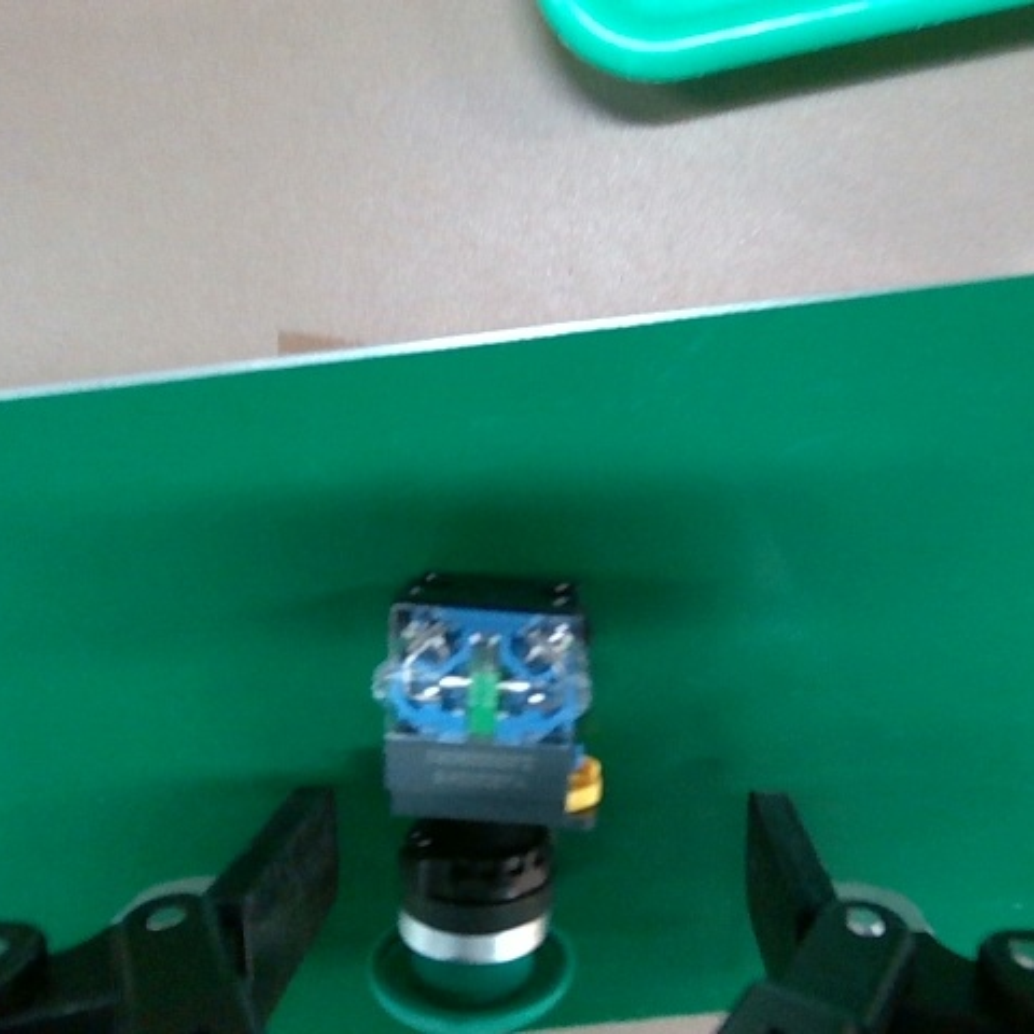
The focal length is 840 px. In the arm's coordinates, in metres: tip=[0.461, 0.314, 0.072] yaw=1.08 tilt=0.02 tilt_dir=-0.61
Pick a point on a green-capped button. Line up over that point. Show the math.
Green-capped button: pixel (483, 808)
Where the gripper would land: (547, 823)
Offset right in the picture ≈ -0.009 m
Offset up in the picture ≈ 0.013 m
Picture right, in the arm's axes = (cos(yaw), sin(yaw)) = (cos(1.08), sin(1.08)) = (0.471, 0.882)
Picture up, in the arm's axes = (-sin(yaw), cos(yaw)) = (-0.882, 0.471)
Move = offset right × picture right + offset up × picture up = -0.009 × (0.471, 0.882) + 0.013 × (-0.882, 0.471) = (-0.016, -0.002) m
New position = tip + move = (0.461, 0.314) + (-0.016, -0.002) = (0.445, 0.312) m
Distance to move = √((-0.016)² + (-0.002)²) = 0.016 m
Already lined up (within 0.02 m)? 0.016 < 0.02, so yes
